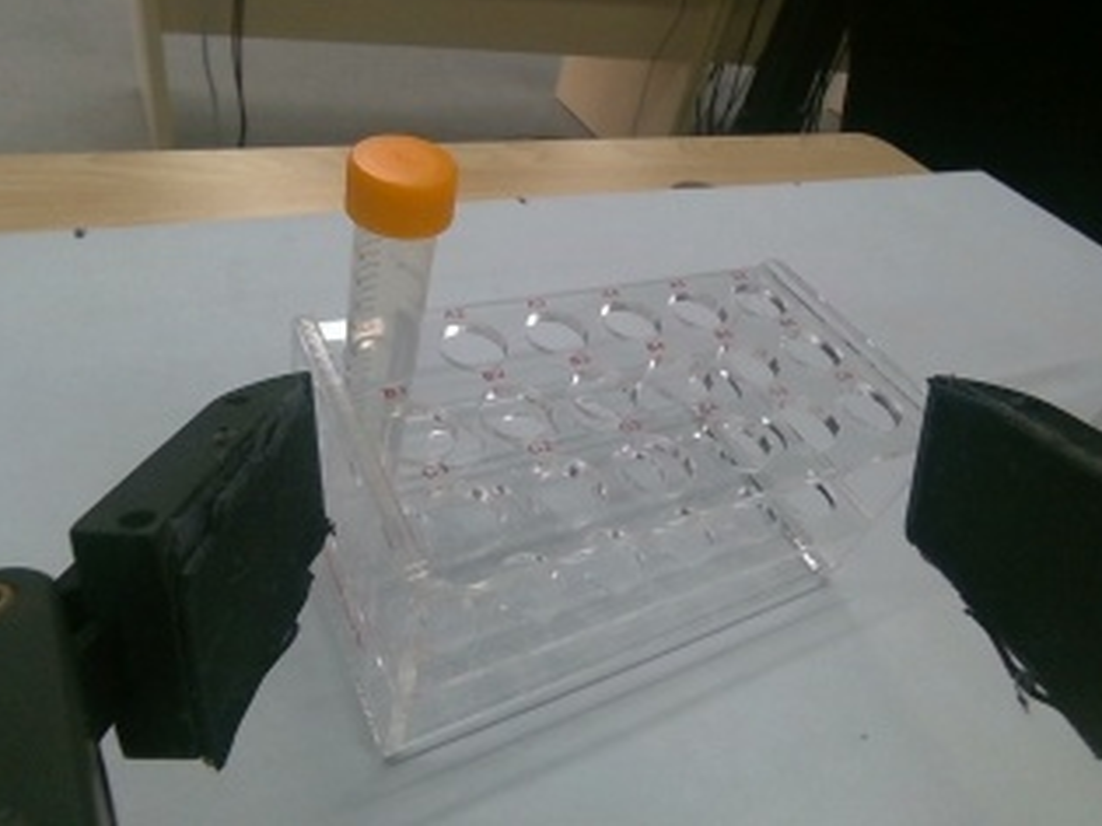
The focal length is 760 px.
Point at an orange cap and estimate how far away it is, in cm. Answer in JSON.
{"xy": [400, 169], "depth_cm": 13.9}
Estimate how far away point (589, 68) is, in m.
2.14
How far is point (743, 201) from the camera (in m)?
0.45
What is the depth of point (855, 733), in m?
0.21
